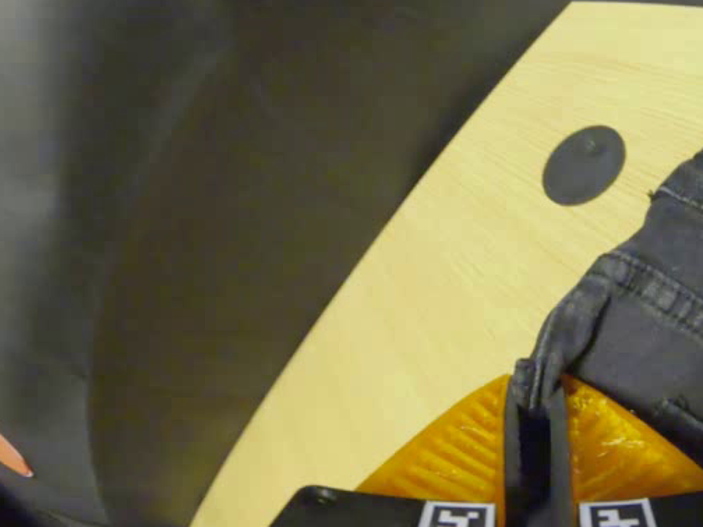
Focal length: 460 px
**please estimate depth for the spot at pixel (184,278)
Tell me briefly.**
In this image, the depth of the spot at pixel (184,278) is roughly 354 mm.

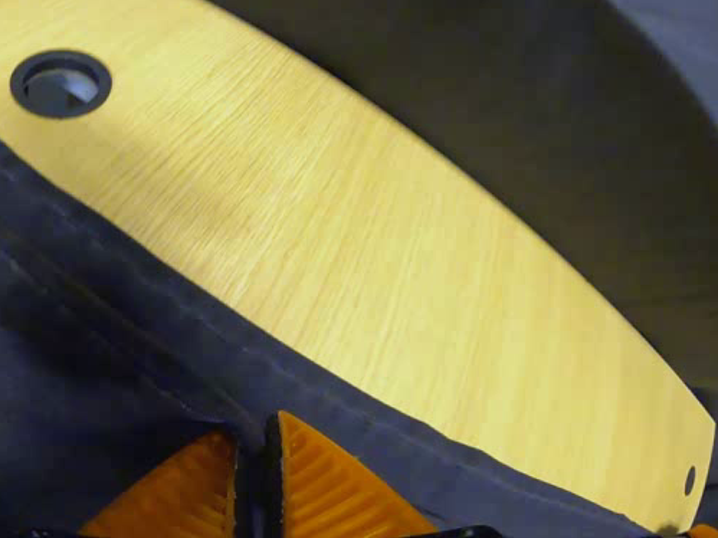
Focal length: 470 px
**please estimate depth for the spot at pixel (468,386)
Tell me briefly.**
In this image, the depth of the spot at pixel (468,386) is roughly 230 mm.

